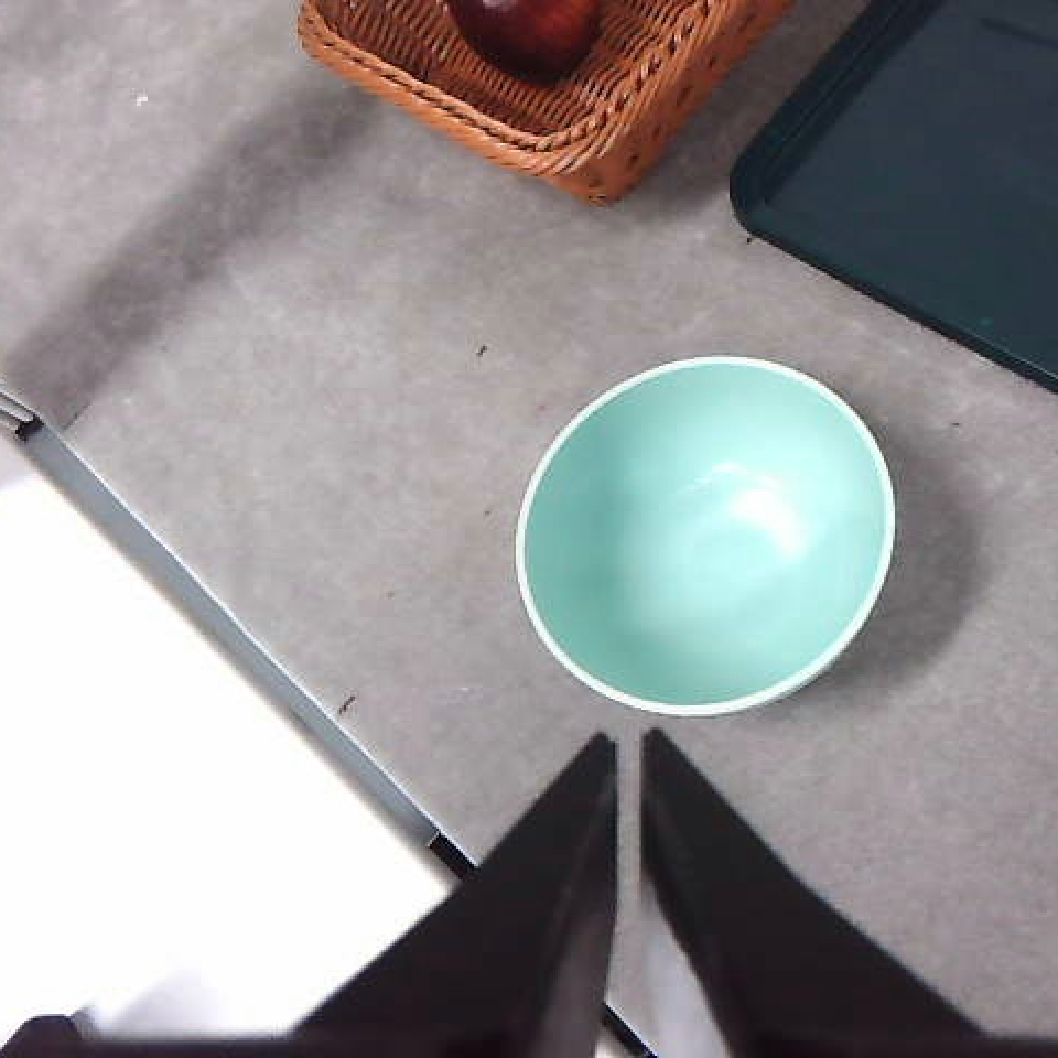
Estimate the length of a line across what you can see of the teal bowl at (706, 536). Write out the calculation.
Real span ≈ 12.2 cm
Edges: (516, 536), (893, 536)
Span in the image = 893 - 516 = 377 px
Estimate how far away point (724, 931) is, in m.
0.078
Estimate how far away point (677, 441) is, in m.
0.362
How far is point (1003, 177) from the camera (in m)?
0.384
